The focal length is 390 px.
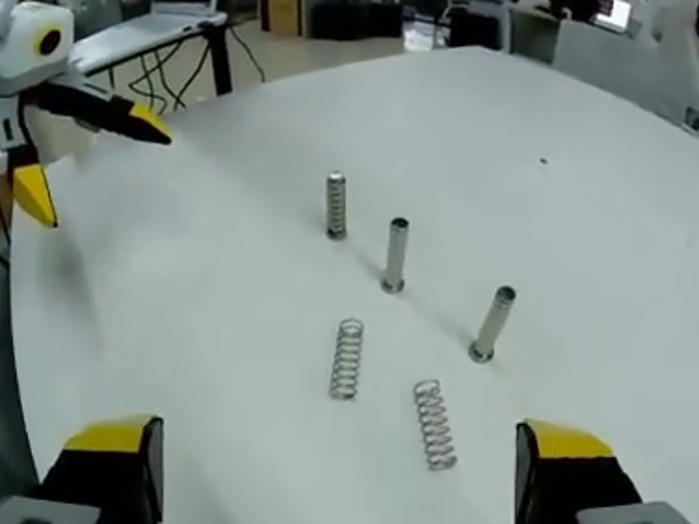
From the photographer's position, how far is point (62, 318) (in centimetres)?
25.4

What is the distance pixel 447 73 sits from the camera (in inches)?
29.11

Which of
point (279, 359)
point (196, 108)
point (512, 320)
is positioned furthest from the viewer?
point (196, 108)

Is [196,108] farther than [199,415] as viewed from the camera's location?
Yes

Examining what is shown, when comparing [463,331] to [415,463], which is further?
[463,331]

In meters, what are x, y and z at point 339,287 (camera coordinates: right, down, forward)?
(-0.007, 0.018, 0.288)

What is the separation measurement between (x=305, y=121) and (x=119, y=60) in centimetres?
28.1

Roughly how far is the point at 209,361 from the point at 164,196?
0.734 feet

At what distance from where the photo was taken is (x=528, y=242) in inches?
12.94

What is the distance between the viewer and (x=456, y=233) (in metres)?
0.34

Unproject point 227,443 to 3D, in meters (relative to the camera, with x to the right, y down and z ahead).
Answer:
(-0.067, 0.102, 0.196)

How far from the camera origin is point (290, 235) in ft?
1.09

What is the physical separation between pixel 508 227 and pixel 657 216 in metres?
0.23

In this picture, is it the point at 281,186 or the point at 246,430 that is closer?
the point at 246,430

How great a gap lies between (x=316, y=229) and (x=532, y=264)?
188mm

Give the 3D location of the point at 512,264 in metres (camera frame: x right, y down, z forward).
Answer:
(0.135, 0.003, 0.307)

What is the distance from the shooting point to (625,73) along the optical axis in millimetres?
849

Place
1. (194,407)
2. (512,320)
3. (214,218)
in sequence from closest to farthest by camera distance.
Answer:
(194,407)
(512,320)
(214,218)

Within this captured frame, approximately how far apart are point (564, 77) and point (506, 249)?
80.7cm

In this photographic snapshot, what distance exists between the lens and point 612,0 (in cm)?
211.5

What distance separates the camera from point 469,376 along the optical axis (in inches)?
9.12

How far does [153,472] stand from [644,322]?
34.2 centimetres

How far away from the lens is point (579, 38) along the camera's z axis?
900mm
